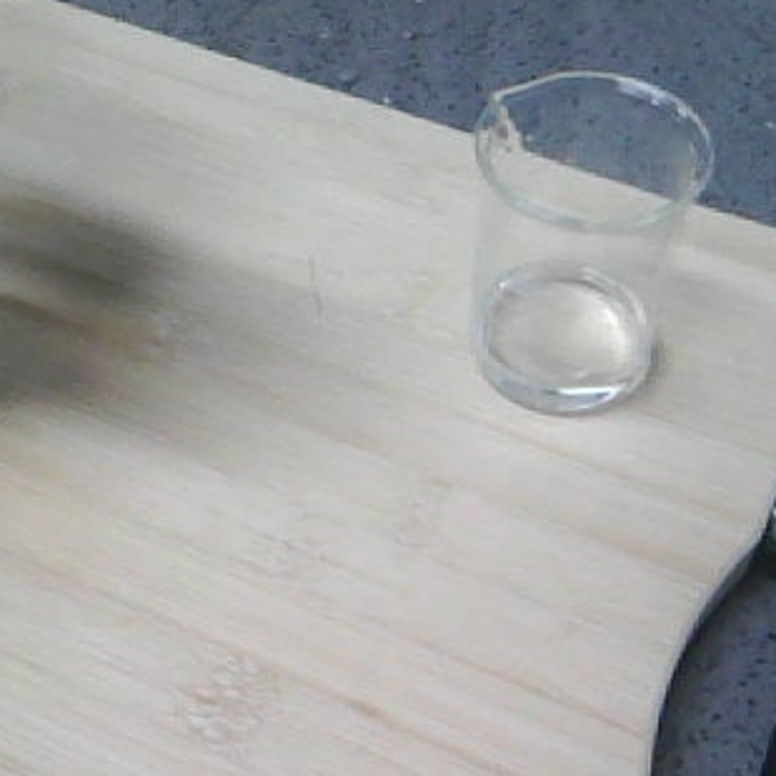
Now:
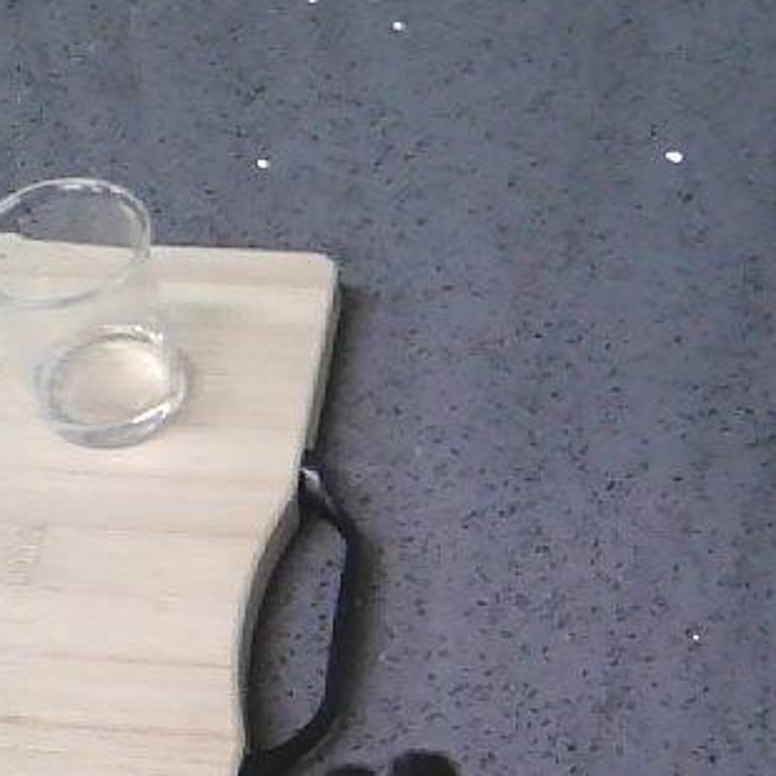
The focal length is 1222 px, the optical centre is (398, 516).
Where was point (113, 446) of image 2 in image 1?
[547, 412]
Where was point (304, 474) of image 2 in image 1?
[775, 517]
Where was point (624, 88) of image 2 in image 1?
out of view
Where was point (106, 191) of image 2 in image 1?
[668, 106]
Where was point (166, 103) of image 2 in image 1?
[669, 30]
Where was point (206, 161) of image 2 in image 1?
[704, 106]
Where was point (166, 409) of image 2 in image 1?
[619, 386]
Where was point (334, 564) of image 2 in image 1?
out of view
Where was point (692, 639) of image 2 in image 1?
out of view
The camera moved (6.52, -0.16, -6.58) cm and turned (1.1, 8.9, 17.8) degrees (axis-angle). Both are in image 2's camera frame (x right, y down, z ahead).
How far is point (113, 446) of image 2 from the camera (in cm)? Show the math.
In image 1: (547, 412)
Lens distortion: small
Without the rotation = (547, 412) rotated by (-1.1, -8.9, -17.8) degrees = (324, 425)
Parallax in x = 324 - 113 = 211 px
Pixels from centre = 324 - 398 = -74 px
Depth = (focal length * move right - pixels from centre * move ahead) / parallax = (1222 * 6.52 - (-74) * (-6.58)) / 211 = (7967.44 - 486.92) / 211 = 7480.52 / 211 = 35.5 cm
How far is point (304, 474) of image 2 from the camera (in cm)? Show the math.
In image 1: (775, 517)
Lens distortion: small
Without the rotation = (775, 517) rotated by (-1.1, -8.9, -17.8) degrees = (564, 457)
Parallax in x = 564 - 304 = 260 px
Pixels from centre = 564 - 398 = 166 px
Depth = (focal length * move right - pixels from centre * move ahead) / parallax = (1222 * 6.52 - 166 * (-6.58)) / 260 = (7967.44 - (-1092.28)) / 260 = 9059.72 / 260 = 34.8 cm
